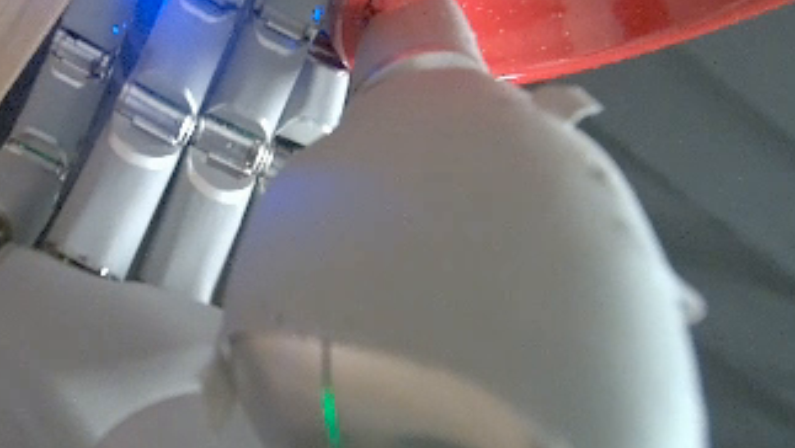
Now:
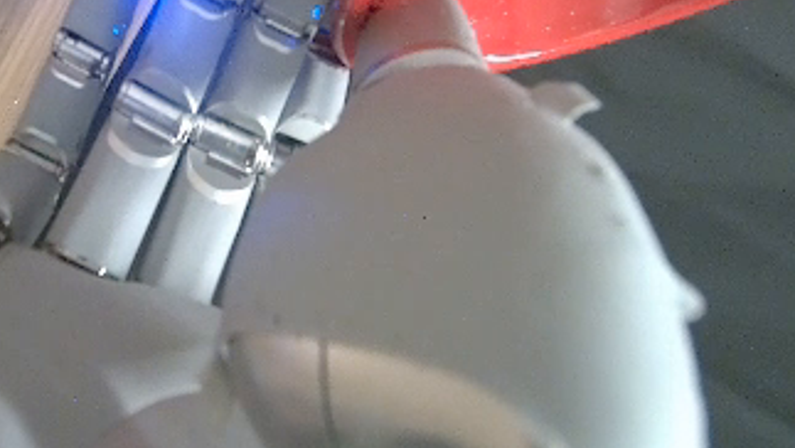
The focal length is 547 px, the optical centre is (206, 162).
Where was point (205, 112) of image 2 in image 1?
moved
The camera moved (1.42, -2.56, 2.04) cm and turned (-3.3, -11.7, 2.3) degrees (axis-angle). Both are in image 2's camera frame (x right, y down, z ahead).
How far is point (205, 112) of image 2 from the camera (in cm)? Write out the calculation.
Same point in image 1: it moved, so can't triangulate
Estimated depth ≈ 10.9 cm
